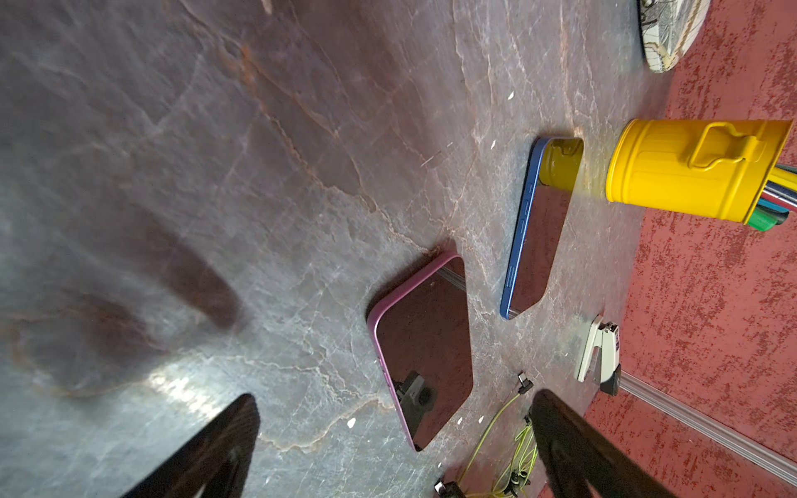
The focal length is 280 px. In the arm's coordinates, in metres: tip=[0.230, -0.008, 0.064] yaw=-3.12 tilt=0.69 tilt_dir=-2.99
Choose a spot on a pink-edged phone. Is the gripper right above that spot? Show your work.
Pink-edged phone: at (419, 325)
Spot straight below the gripper: (323, 323)
Gap right in the picture: about 0.054 m
Gap up in the picture: about -0.021 m
Picture right, in the arm's axes = (cos(yaw), sin(yaw)) = (cos(-3.12), sin(-3.12)) = (-1.000, -0.022)
Picture up, in the arm's axes = (-sin(yaw), cos(yaw)) = (0.022, -1.000)
Move = gap right * picture right + gap up * picture up = 0.054 * (-1.000, -0.022) + (-0.021) * (0.022, -1.000) = (-0.054, 0.020) m
New position = tip + move = (0.230, -0.008) + (-0.054, 0.020) = (0.176, 0.012) m
Distance to move = sqrt((-0.054)^2 + 0.020^2) = 0.058 m
Lined up (within 0.02 m)? 0.058 >= 0.02, so no
